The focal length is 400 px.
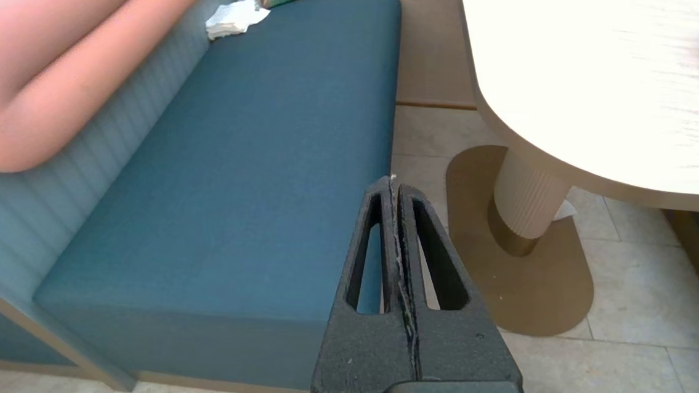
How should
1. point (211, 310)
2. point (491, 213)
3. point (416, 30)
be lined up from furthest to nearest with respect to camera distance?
point (416, 30) → point (491, 213) → point (211, 310)

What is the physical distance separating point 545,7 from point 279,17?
0.84 metres

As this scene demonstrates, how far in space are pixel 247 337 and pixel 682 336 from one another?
1152 mm

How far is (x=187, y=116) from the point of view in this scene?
86.9 centimetres

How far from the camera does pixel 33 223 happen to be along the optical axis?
0.57m

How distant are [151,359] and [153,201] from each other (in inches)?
12.06

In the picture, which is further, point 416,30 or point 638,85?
point 416,30

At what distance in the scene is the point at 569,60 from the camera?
471 mm

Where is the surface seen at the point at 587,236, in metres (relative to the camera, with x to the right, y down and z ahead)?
(0.765, 0.130, 1.272)

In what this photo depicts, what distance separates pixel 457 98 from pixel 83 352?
1535 mm

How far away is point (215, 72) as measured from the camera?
0.99 meters

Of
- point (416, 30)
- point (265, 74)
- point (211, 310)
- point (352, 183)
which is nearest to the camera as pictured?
point (211, 310)

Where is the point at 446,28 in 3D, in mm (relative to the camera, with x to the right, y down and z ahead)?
(362, -623, 1499)

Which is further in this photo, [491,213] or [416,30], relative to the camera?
[416,30]

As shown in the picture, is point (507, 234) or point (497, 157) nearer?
point (507, 234)

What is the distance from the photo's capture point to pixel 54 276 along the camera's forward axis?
0.59 meters

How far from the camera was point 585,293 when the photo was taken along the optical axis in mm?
1110

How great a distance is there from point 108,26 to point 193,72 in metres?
0.35

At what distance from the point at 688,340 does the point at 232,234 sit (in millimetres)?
1208

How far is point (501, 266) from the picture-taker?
1162 mm

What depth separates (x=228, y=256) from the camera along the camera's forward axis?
0.61 metres

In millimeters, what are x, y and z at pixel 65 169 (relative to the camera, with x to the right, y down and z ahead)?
(-439, -42, 630)

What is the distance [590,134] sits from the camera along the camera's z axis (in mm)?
376
